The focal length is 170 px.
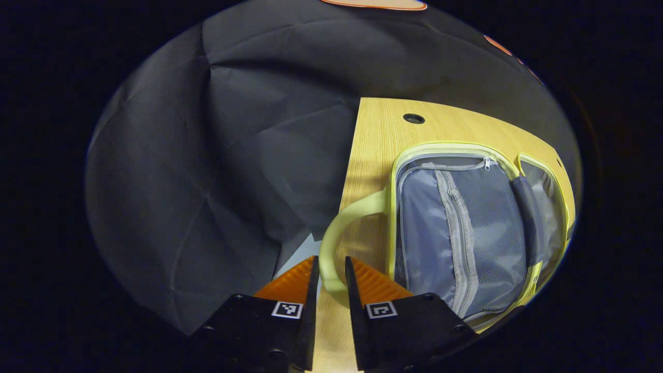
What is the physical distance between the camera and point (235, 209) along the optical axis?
0.564m

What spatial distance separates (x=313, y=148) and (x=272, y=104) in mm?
211

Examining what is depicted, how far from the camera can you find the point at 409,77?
0.312 metres

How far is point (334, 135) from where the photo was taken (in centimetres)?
52.0

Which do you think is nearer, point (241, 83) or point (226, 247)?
point (241, 83)

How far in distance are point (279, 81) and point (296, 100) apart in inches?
3.41

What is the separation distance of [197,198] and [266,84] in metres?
0.452

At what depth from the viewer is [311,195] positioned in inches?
25.97

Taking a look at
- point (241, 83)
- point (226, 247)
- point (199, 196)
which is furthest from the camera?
point (226, 247)

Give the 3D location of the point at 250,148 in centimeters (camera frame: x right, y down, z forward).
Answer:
(-25.1, -14.9, 46.6)

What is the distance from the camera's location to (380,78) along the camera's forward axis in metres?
0.343

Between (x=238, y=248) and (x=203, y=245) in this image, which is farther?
(x=238, y=248)

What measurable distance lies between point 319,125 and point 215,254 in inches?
25.26

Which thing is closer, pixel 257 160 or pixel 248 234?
pixel 257 160

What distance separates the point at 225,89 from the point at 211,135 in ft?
0.549

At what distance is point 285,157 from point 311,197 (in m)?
0.224

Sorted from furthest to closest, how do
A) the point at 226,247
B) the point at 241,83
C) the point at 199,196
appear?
the point at 226,247 → the point at 199,196 → the point at 241,83

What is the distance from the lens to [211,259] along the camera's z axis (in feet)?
1.439

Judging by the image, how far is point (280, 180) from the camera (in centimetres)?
57.2

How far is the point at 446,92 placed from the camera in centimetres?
31.1

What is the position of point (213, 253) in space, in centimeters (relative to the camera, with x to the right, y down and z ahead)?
(-43.3, 26.8, 46.0)

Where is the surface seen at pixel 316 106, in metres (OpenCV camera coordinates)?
(-0.041, -0.280, 0.436)

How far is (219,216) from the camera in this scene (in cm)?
50.0
